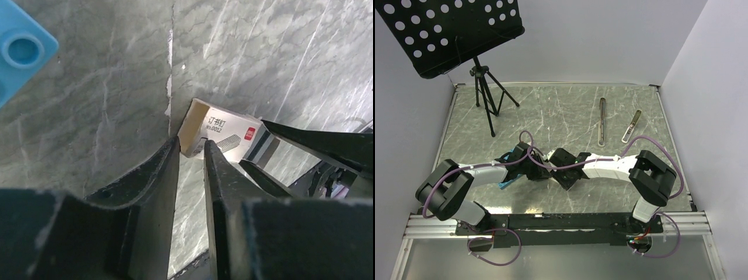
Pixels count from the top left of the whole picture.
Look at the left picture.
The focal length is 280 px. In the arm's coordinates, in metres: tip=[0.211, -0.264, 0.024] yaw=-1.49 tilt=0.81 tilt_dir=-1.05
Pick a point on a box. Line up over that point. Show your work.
Box: at (220, 131)
Spot straight below the gripper: (190, 143)
Gap right in the picture: about 0.021 m
Gap up in the picture: about -0.001 m
Picture right, in the arm's axes = (cos(yaw), sin(yaw)) = (cos(-1.49), sin(-1.49)) = (0.081, -0.997)
Picture up, in the arm's axes = (-sin(yaw), cos(yaw)) = (0.997, 0.081)
Move = gap right * picture right + gap up * picture up = 0.021 * (0.081, -0.997) + (-0.001) * (0.997, 0.081) = (0.001, -0.021) m
New position = tip + move = (0.211, -0.264) + (0.001, -0.021) = (0.212, -0.285) m
Distance to move = sqrt(0.001^2 + (-0.021)^2) = 0.021 m
Lined up to begin with (within 0.02 m)? 0.021 >= 0.02, so no
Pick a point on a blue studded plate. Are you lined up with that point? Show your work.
Blue studded plate: at (5, 60)
Spot straight below the gripper: (190, 143)
Gap right in the picture: about -0.067 m
Gap up in the picture: about 0.069 m
Picture right, in the arm's axes = (cos(yaw), sin(yaw)) = (cos(-1.49), sin(-1.49)) = (0.081, -0.997)
Picture up, in the arm's axes = (-sin(yaw), cos(yaw)) = (0.997, 0.081)
Move = gap right * picture right + gap up * picture up = -0.067 * (0.081, -0.997) + 0.069 * (0.997, 0.081) = (0.063, 0.072) m
New position = tip + move = (0.211, -0.264) + (0.063, 0.072) = (0.274, -0.192) m
Distance to move = sqrt(0.063^2 + 0.072^2) = 0.096 m
Lined up (within 0.02 m)? 0.096 >= 0.02, so no
